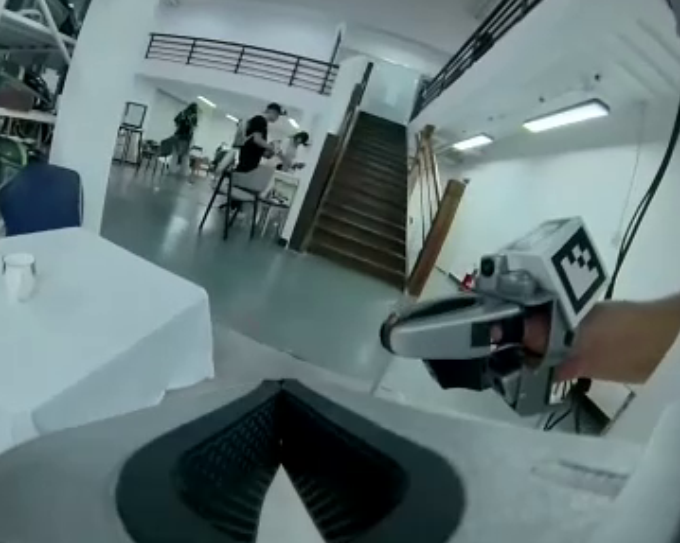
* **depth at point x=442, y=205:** 117 inches
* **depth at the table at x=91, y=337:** 18 inches
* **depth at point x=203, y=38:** 201 inches
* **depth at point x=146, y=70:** 204 inches
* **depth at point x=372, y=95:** 247 inches
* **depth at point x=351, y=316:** 84 inches
